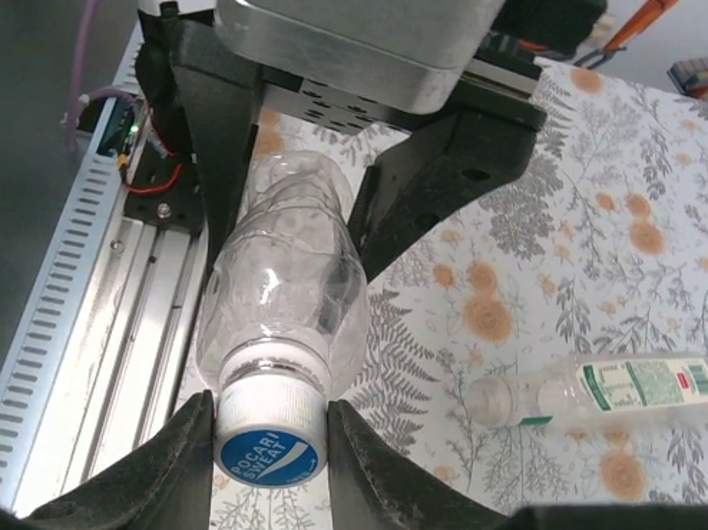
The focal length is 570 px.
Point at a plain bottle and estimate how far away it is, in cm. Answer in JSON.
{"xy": [283, 285], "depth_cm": 16.6}
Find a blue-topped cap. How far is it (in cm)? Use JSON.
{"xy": [270, 456], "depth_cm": 13.7}
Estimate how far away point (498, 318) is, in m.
0.515
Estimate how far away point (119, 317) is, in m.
0.457
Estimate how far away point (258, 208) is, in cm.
18.9
